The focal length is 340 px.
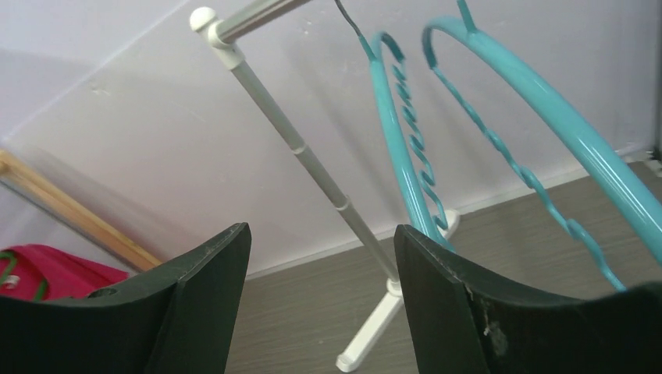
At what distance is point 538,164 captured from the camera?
0.63 m

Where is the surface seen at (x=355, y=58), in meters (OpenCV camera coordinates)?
(0.045, -0.210, 0.534)

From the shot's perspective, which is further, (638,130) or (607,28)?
(638,130)

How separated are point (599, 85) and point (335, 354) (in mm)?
640

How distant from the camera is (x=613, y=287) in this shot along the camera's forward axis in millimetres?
467

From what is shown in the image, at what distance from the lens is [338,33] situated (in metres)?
0.51

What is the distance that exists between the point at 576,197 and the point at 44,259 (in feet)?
3.39

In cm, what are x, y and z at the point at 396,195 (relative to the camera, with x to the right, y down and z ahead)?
(14.6, 1.0, 71.4)

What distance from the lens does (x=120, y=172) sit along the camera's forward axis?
73.0 cm

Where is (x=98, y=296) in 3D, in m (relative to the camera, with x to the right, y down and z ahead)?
(-0.048, 0.022, 0.070)

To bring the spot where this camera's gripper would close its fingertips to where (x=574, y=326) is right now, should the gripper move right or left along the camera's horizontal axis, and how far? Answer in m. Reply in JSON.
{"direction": "right", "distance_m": 0.037}

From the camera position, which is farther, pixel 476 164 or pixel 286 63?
pixel 476 164

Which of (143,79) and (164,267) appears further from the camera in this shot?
(143,79)

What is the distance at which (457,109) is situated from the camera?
1.889 feet

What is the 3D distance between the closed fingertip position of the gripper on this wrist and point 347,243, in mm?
671

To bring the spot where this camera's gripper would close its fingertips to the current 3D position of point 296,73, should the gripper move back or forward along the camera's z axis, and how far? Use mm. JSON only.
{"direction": "forward", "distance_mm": 408}

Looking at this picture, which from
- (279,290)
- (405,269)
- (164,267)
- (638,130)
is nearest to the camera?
(164,267)

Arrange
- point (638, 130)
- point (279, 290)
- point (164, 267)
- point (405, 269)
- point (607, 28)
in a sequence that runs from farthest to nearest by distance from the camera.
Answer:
point (279, 290), point (638, 130), point (607, 28), point (405, 269), point (164, 267)

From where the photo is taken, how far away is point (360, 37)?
18.01 inches

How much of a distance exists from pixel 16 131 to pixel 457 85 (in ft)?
2.80

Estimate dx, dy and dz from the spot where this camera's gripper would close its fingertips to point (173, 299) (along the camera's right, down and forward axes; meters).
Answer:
(-0.032, 0.007, -0.072)

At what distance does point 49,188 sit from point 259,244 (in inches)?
18.17

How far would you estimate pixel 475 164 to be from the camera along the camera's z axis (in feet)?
2.12

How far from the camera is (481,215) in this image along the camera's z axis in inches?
26.10

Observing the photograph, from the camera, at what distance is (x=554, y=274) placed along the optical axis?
1.709 feet

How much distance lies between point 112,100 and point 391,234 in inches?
23.88

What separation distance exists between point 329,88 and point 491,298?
0.54m
